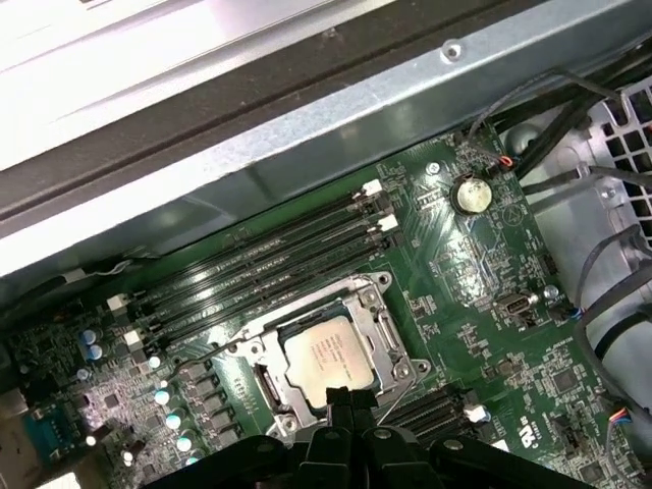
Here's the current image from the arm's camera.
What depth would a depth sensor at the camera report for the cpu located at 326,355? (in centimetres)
22.2
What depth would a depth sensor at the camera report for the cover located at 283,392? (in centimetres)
22.2
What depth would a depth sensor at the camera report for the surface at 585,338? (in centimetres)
22.6
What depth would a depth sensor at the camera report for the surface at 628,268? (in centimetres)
25.3
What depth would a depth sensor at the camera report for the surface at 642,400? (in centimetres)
25.3
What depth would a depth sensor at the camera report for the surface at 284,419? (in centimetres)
22.4
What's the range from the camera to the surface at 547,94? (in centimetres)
25.0
